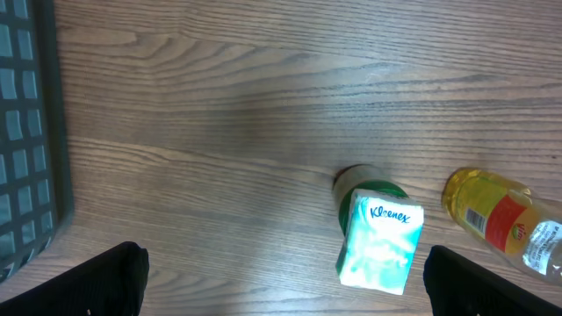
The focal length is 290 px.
I'd like the real length of the Kleenex pack, please.
A: 7.7 centimetres
B: 13.8 centimetres
A
With the gripper opened to 9 centimetres, will the Kleenex pack fit between the fingers?
A: No
B: Yes
B
